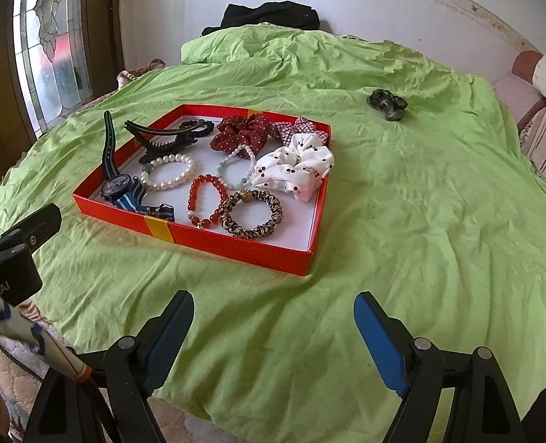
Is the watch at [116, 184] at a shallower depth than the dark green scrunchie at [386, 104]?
yes
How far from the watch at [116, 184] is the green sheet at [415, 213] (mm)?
roughly 361 mm
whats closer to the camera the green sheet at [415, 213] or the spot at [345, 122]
the green sheet at [415, 213]
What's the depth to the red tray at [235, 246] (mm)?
roughly 180 mm
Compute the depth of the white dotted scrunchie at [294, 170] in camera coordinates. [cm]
roughly 22.4 cm
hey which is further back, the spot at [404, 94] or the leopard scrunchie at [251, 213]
the spot at [404, 94]
